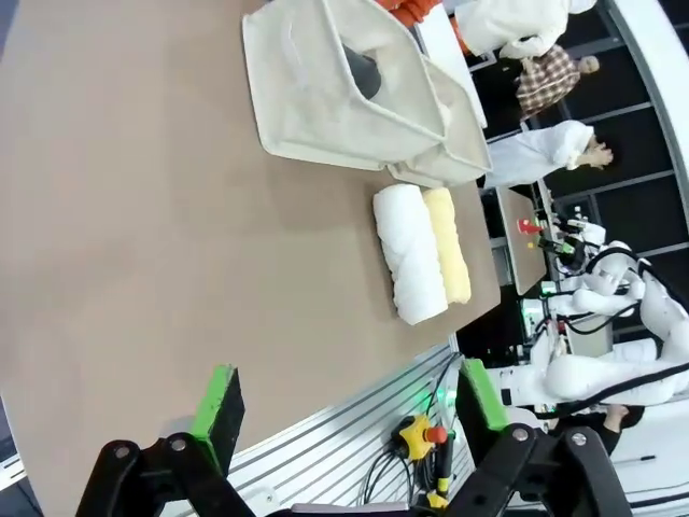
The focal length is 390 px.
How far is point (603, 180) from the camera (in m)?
3.41
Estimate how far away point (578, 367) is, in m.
0.78
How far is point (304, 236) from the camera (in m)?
0.47
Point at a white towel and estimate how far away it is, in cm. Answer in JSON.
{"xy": [409, 253], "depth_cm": 57.2}
